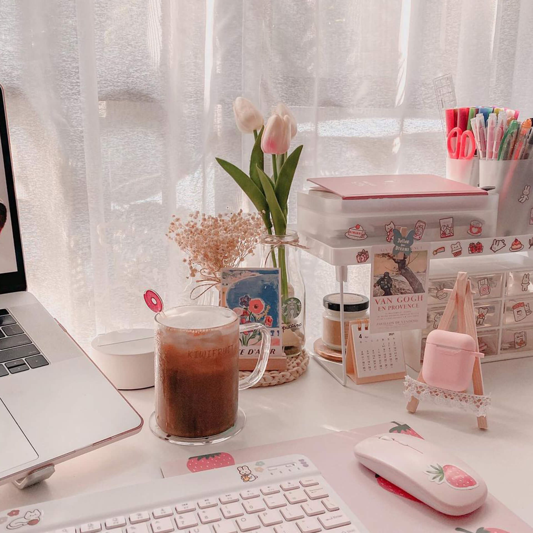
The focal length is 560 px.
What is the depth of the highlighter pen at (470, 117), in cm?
104.2
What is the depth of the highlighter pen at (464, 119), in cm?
105.9
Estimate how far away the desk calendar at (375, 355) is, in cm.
96.7
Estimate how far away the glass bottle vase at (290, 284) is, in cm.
96.8
